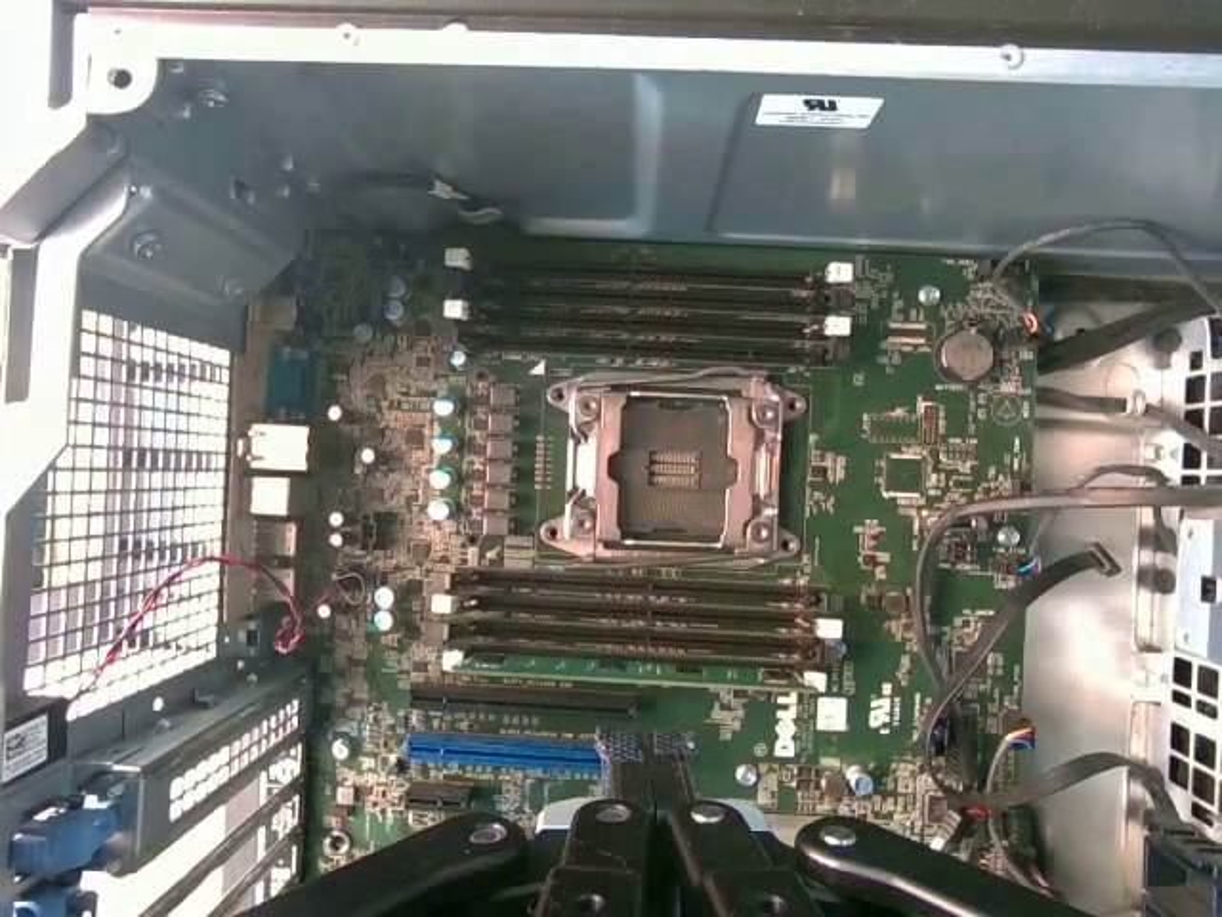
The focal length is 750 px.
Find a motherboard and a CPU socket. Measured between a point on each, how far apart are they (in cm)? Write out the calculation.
Motherboard: pixel (634, 482), depth ≈ 30.5 cm
CPU socket: pixel (673, 453), depth ≈ 30.5 cm
Gap across the image ≈ 1.9 cm
Depth gap = 30.5 − 30.5 = 0.0 cm
Straight-line distance = √(gap across the image² + depth gap²) = √(1.9² + 0.0²) = 1.9 cm
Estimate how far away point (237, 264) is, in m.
0.241
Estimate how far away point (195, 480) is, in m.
0.258
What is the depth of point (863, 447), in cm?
30.4
